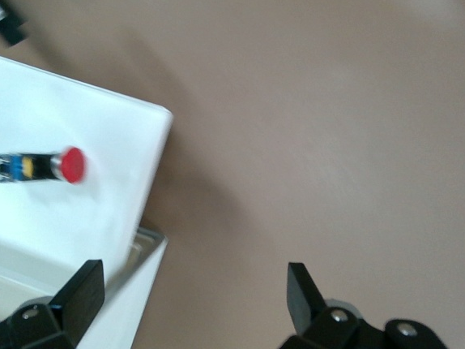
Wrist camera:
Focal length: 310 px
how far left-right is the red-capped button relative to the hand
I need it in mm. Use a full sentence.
Taken left-right from the claw, the red-capped button is located 138 mm left.
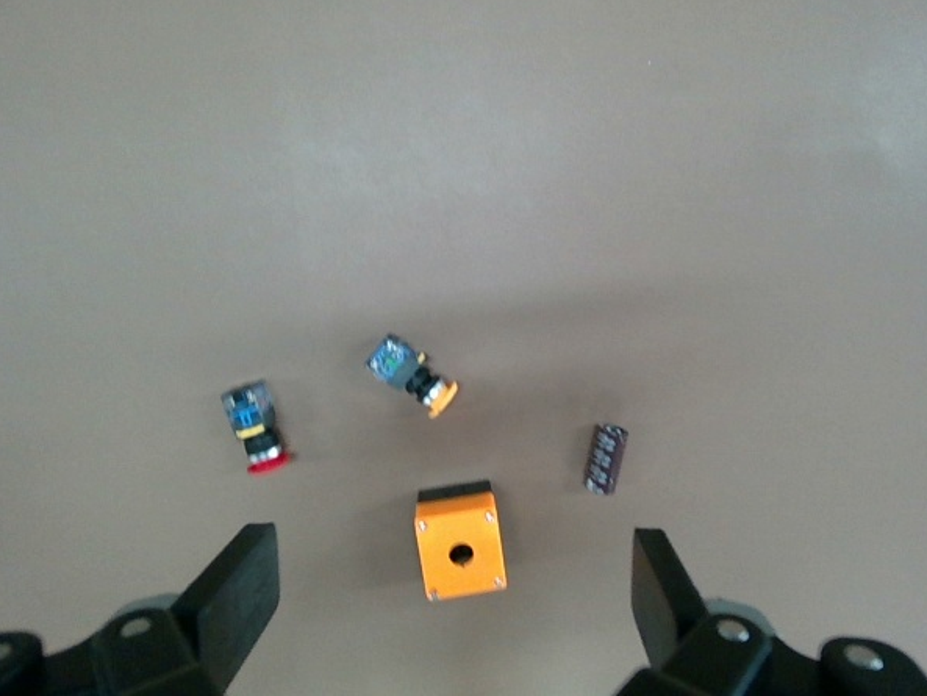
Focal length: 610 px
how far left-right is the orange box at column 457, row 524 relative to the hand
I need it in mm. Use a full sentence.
Taken left-right from the claw, the orange box is located 24 mm left.
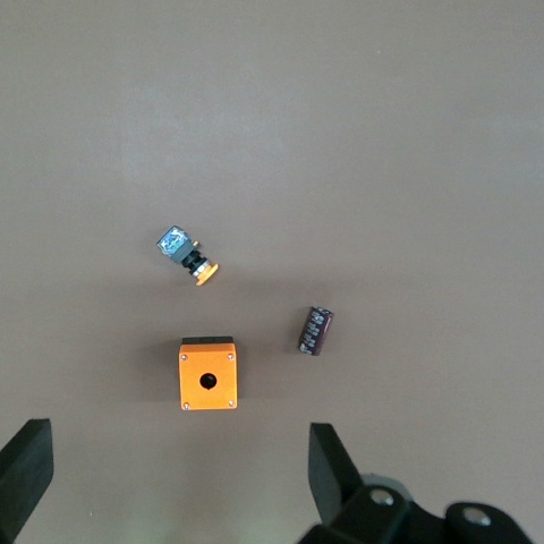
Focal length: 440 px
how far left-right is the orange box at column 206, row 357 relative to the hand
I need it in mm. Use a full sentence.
Taken left-right from the claw, the orange box is located 6 mm right.
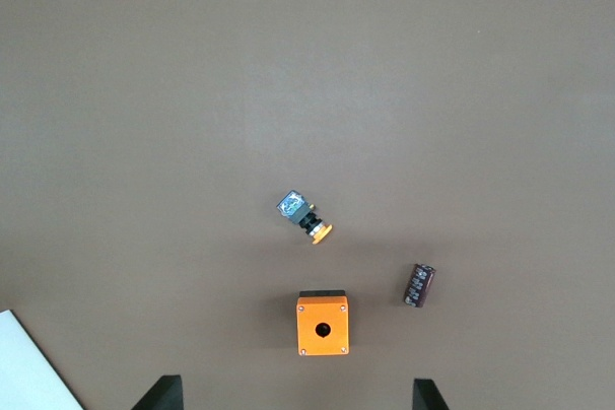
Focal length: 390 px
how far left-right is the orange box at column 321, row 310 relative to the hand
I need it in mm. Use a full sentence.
Taken left-right from the claw, the orange box is located 6 mm right.
